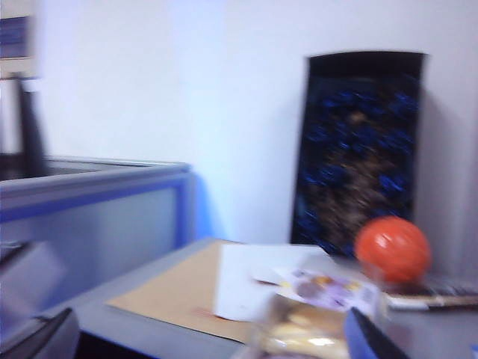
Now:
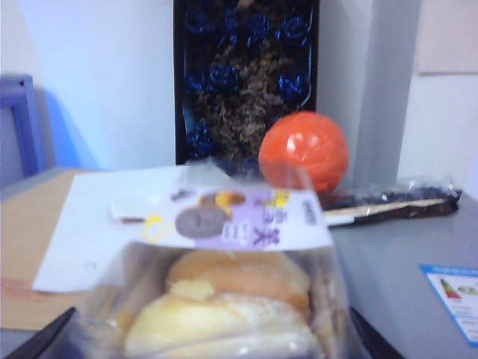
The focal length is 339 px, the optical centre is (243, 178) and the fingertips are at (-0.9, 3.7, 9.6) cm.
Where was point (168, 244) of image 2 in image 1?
[293, 298]
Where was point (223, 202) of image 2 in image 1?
[321, 282]
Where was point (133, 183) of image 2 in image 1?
[262, 256]
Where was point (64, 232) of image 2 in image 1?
[224, 284]
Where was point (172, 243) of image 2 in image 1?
[295, 298]
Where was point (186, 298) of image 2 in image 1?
[296, 324]
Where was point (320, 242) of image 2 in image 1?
[367, 312]
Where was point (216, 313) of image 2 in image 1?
[306, 331]
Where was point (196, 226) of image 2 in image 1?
[306, 292]
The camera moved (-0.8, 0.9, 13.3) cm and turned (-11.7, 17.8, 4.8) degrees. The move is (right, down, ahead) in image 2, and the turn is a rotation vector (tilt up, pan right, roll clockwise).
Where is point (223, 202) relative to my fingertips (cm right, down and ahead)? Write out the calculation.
Same point in image 1: (321, 282)
Lens distortion: small
Corrected for the turn = (321, 282) rotated by (11.7, -17.8, -4.8) degrees = (218, 206)
Parallax in x = 218 - 223 = -5 px, too small to triangulate
Depth by eye ~ 12.3 cm
Right of the camera = (x - centre x) * depth / focal length = (223 - 243) * 12.3 / 339 = -0.7 cm
Down from the camera = (y - centre y) * depth / focal length = (202 - 178) * 12.3 / 339 = 0.9 cm
From the fingertips = (right, down, depth) - fingertips = (-0.7, 0.9, 12.3) - (-0.9, 3.7, 9.6) = (0.2, -2.8, 2.7) cm
Is that point where the fingertips would close? no
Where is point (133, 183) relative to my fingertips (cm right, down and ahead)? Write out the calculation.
Same point in image 1: (262, 256)
Lens distortion: small
Corrected for the turn = (262, 256) rotated by (11.7, -17.8, -4.8) degrees = (159, 189)
Parallax in x = 159 - 133 = 26 px
Pixels from centre = 159 - 243 = -84 px
Depth = (focal length * move right - pixels from centre * move ahead) / parallax = (339 * (-0.8) - (-84) * 13.3) / 26 = (-271.2 - (-1117.2)) / 26 = 846 / 26 = 32.5 cm
Right of the camera = (x - centre x) * depth / focal length = (133 - 243) * 32.5 / 339 = -10.5 cm
Down from the camera = (y - centre y) * depth / focal length = (183 - 178) * 32.5 / 339 = 0.5 cm
From the fingertips = (right, down, depth) - fingertips = (-10.5, 0.5, 32.5) - (-0.9, 3.7, 9.6) = (-9.6, -3.2, 22.9) cm
Is that point where the fingertips would close? no
